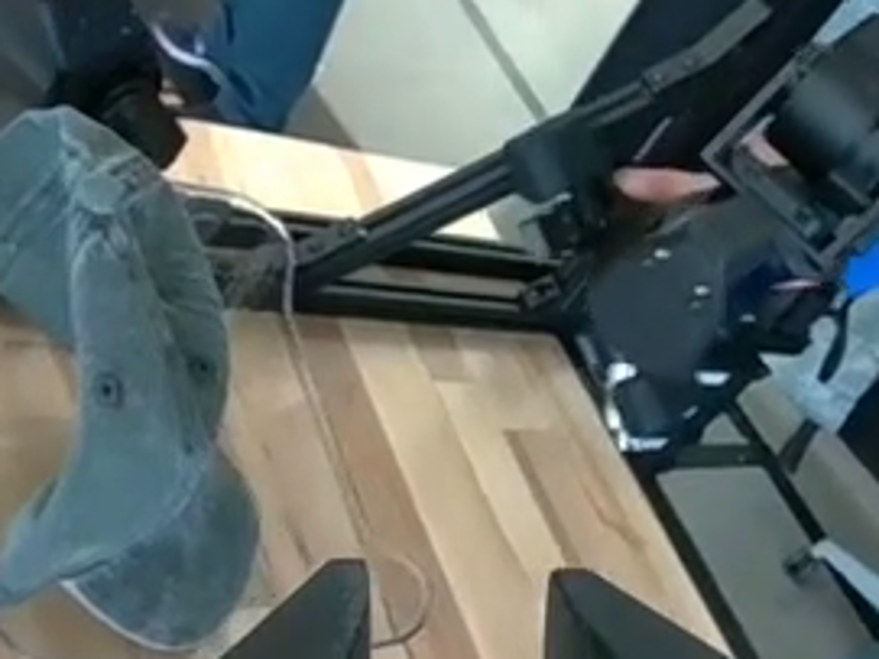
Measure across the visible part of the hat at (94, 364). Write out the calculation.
True span ≈ 20.4 cm
Edge pixels: (59, 111), (133, 642)
Apparent span = √((133 − 59)² + (642 − 111)²) = 536 px
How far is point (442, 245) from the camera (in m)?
0.752
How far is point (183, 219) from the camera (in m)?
0.410
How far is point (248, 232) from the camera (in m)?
0.643
